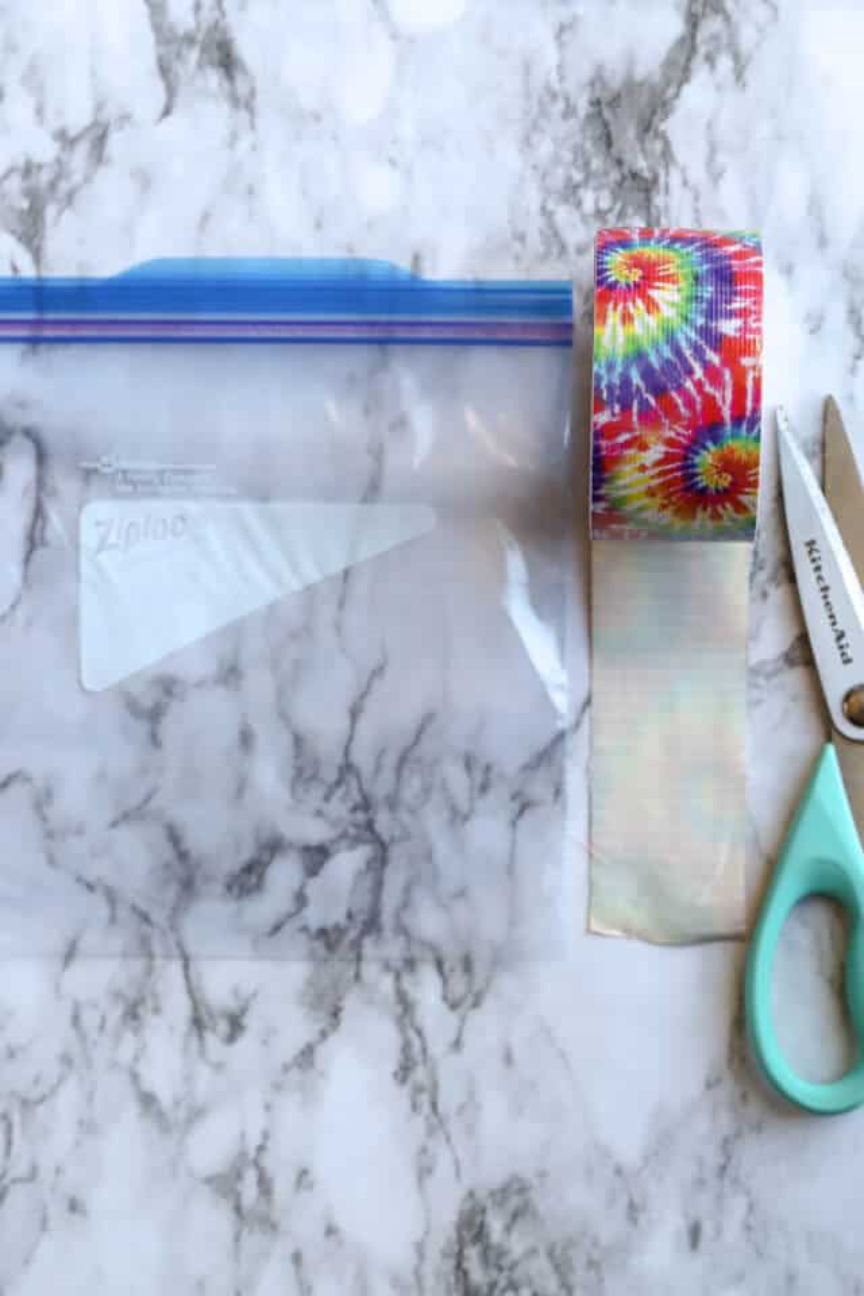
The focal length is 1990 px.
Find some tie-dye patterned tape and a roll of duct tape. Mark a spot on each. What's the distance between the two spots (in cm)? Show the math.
Tie-dye patterned tape: at (675, 385), depth ~ 55.6 cm
Roll of duct tape: at (671, 590), depth ~ 60.4 cm
Gap in the image plane ~ 5.6 cm
Depth gap = 60.4 - 55.6 = 4.8 cm
Distance = sqrt(gap in the image plane**2 + depth gap**2) = sqrt(5.6**2 + 4.8**2) = 7.4 cm
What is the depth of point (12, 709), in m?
0.612
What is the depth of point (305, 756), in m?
0.609
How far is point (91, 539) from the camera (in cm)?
61.1
